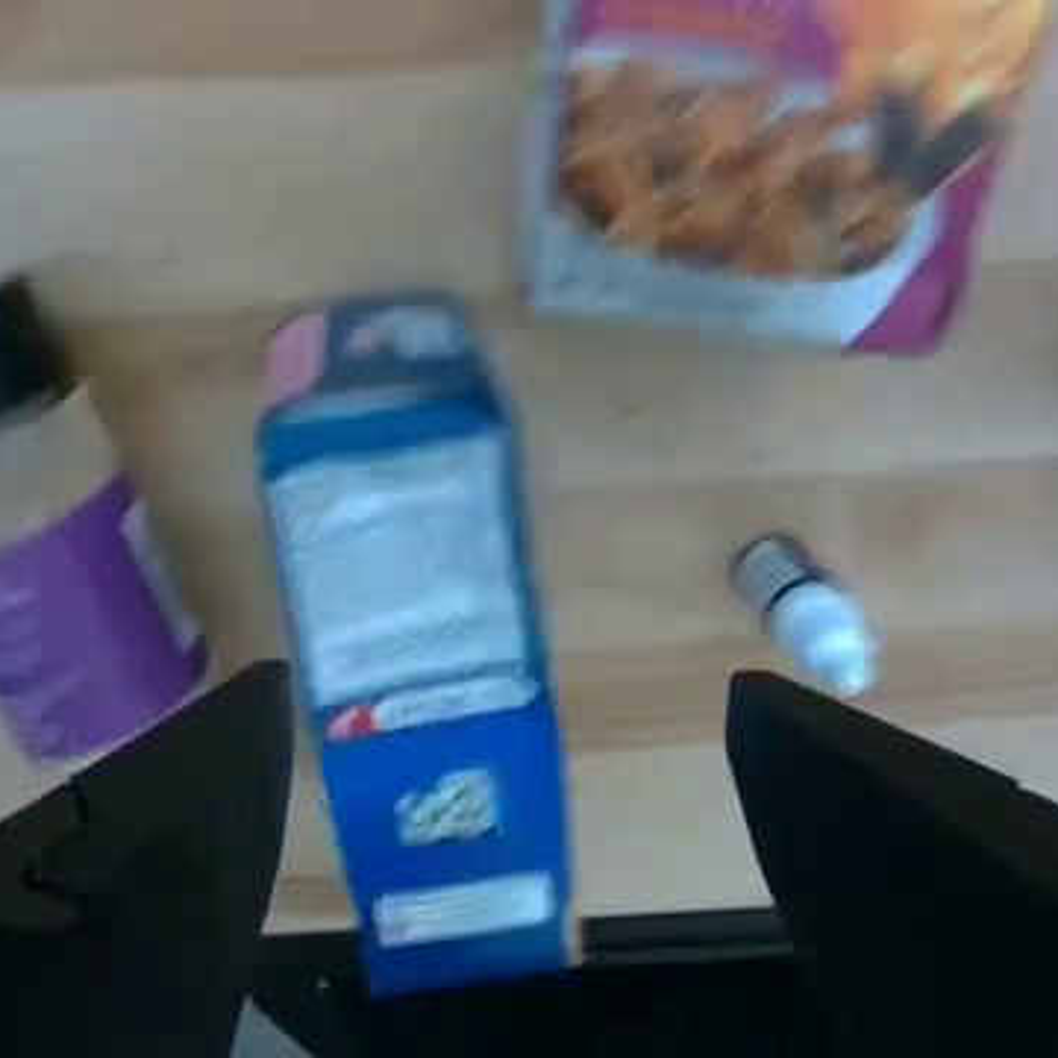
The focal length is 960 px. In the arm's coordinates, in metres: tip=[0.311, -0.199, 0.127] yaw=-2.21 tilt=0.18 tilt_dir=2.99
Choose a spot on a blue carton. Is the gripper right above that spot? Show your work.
Blue carton: pixel (404, 677)
Where the gripper would land: (467, 526)
Gap right in the image ≈ -0.010 m
Gap up in the image ≈ -0.027 m
Image right, in the arm's axes = (cos(yaw), sin(yaw)) = (cos(-2.21), sin(-2.21)) = (-0.597, -0.803)
Image up, in the arm's axes = (-sin(yaw), cos(yaw)) = (0.803, -0.597)
Move = gap right × image right + gap up × image up = -0.010 × (-0.597, -0.803) + (-0.027) × (0.803, -0.597) = (-0.016, 0.024) m
Target = tip + move = (0.311, -0.199) + (-0.016, 0.024) = (0.295, -0.175) m
Distance to move = √((-0.016)² + 0.024²) = 0.029 m
Lined up (within 0.02 m)? 0.029 ≥ 0.02, so no
